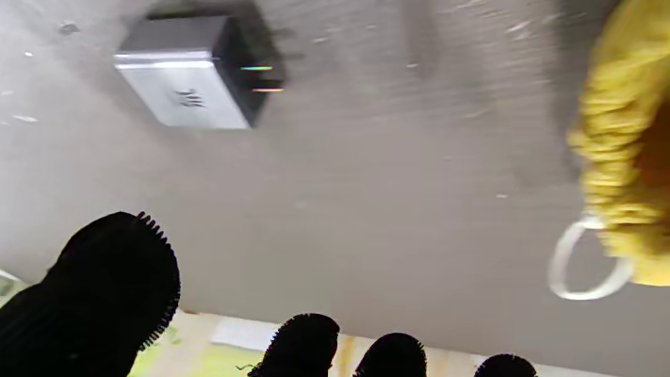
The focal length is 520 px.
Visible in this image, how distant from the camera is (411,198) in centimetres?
31.0

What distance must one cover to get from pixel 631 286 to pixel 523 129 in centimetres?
15.7

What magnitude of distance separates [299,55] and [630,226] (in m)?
0.150

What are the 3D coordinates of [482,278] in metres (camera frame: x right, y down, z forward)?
(0.105, 0.066, 0.372)

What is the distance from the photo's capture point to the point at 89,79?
0.305 m

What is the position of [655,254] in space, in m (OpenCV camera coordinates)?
(0.112, 0.024, 0.183)

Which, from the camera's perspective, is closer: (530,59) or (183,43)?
(530,59)

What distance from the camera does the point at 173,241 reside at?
51.8 cm

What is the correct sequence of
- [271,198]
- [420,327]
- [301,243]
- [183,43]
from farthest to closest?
[420,327] > [301,243] > [271,198] > [183,43]

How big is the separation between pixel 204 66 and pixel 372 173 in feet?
0.382

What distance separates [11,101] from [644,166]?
383 mm

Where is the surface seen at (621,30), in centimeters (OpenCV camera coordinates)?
(7.9, -4.3, 14.9)

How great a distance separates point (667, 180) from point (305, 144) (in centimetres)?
17.4

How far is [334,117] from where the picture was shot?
0.874 ft

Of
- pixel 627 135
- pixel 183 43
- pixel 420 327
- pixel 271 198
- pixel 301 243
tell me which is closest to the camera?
pixel 627 135

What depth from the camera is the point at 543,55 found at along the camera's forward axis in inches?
7.69

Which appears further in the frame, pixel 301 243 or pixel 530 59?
pixel 301 243

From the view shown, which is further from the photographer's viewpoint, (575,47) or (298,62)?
(298,62)

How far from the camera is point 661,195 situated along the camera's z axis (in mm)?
186

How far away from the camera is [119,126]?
346mm

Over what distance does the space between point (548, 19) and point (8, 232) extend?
2.494 feet

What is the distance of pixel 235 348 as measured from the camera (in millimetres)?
623

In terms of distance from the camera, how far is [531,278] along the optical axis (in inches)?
13.72
